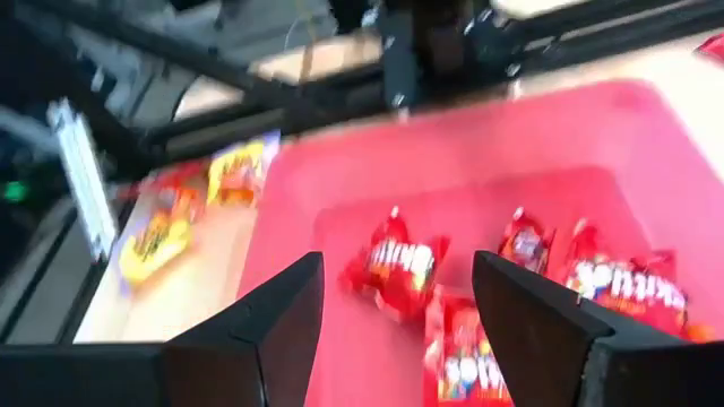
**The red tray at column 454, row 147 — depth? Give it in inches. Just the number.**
10.7

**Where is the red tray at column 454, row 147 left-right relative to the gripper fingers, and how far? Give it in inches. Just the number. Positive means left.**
-2.0

